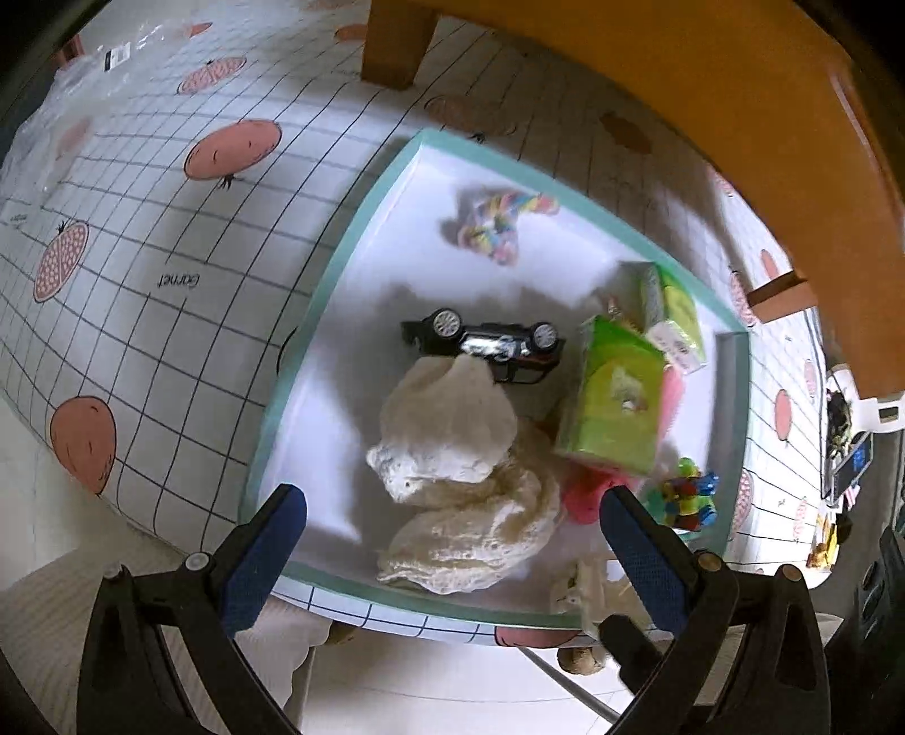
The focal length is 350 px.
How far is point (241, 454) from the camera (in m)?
0.140
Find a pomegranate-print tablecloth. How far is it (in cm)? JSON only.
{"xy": [169, 282], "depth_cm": 13.9}
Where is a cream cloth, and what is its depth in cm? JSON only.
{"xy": [452, 429], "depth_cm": 11.0}
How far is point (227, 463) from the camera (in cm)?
13.7
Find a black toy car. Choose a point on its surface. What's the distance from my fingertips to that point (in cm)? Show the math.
Where the fingertips would meet: pixel (449, 479), depth ≈ 13.1 cm
Black toy car: pixel (486, 338), depth ≈ 13.9 cm
Ahead = object depth - fingertip depth = 13.9 - 13.1 = 0.8 cm
Right of the fingertips ≈ 1.5 cm
Down from the fingertips ≈ -5.5 cm
Straight-line distance = √(ahead² + right² + down²) = √(0.8² + 1.5² + (-5.5)²) = 5.8 cm
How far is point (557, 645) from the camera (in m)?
0.163
